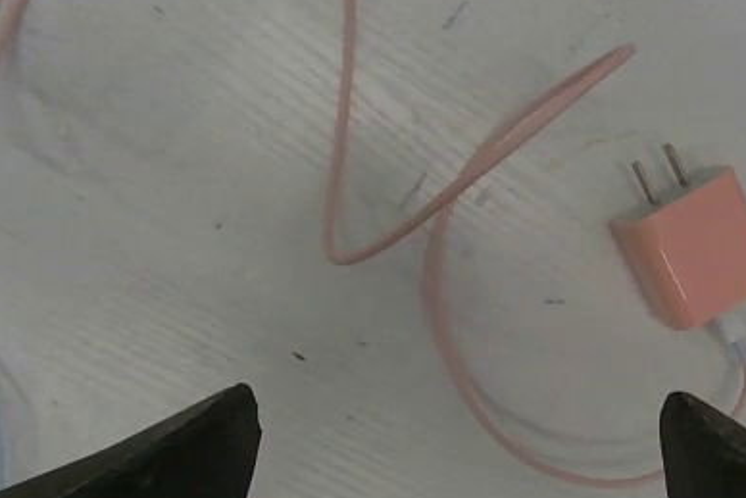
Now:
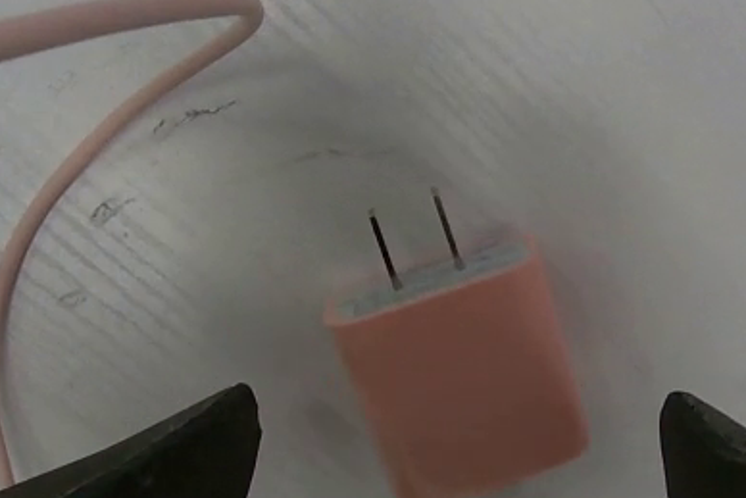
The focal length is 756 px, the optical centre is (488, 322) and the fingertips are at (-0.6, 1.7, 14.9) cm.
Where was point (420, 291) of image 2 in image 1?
[666, 203]
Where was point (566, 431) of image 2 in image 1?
out of view
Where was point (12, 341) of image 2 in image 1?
[440, 284]
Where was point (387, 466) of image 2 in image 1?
[662, 306]
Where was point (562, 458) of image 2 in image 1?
out of view
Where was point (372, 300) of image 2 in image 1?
[638, 214]
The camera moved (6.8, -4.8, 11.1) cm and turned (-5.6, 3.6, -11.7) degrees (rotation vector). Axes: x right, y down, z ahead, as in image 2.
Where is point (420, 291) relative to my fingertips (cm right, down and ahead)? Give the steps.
In image 1: (666, 203)
Lens distortion: small
Without the rotation = (666, 203) rotated by (5.6, -3.6, 11.7) degrees = (647, 163)
Shift in x = 647 − 420 = 227 px
Pixels from centre = 647 − 488 = 159 px
Depth = (focal length × move right − pixels from centre × move ahead) ÷ shift = (756 × 6.8 − 159 × 11.1) ÷ 227 = (5140.8 − 1764.9) ÷ 227 = 3375.9 ÷ 227 = 14.9 cm
Right of the camera = (x − centre x) × depth ÷ focal length = (420 − 488) × 14.9 ÷ 756 = -1.3 cm
Down from the camera = (y − centre y) × depth ÷ focal length = (291 − 322) × 14.9 ÷ 756 = -0.6 cm
From the fingertips = (right, down, depth) − fingertips = (-1.3, -0.6, 14.9) − (-0.6, 1.7, 14.9) = (-0.7, -2.3, 0.0) cm
Between the fingers? no
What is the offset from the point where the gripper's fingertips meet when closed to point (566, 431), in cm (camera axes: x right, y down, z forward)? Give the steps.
In image 1: out of view, so can't triangulate
Depth ≈ 15.0 cm
Right of the camera = (x − centre x) × depth ÷ focal length = (566 − 488) × 15.0 ÷ 756 = 1.5 cm
Down from the camera = (y − centre y) × depth ÷ focal length = (431 − 322) × 15.0 ÷ 756 = 2.2 cm
From the fingertips = (right, down, depth) − fingertips = (1.5, 2.2, 15.0) − (-0.6, 1.7, 14.9) = (2.1, 0.5, 0.1) cm
Between the fingers? maybe
